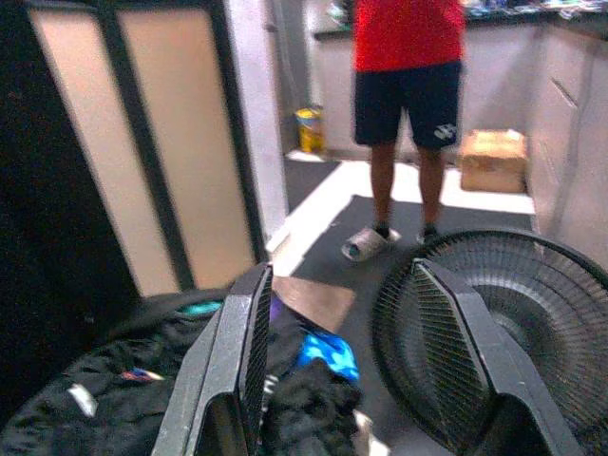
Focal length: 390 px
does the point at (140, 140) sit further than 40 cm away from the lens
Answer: yes
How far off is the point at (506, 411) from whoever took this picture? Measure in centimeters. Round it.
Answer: 7 cm
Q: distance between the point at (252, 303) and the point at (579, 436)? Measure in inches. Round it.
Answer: 22 in
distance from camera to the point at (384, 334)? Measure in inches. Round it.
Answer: 22 in
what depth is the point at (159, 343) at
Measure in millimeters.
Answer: 459 mm
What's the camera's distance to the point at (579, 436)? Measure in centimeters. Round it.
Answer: 47 cm
